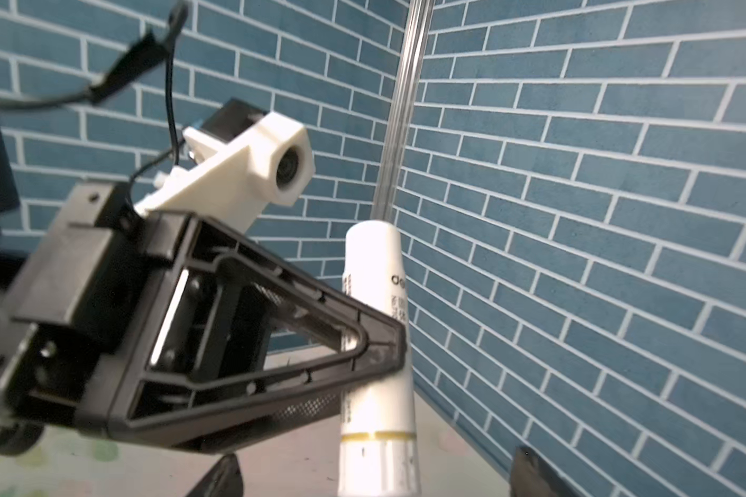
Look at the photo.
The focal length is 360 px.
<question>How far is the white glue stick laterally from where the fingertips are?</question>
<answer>Right by 0.3 centimeters.</answer>
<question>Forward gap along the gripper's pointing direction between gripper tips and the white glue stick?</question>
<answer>~0.7 centimeters.</answer>
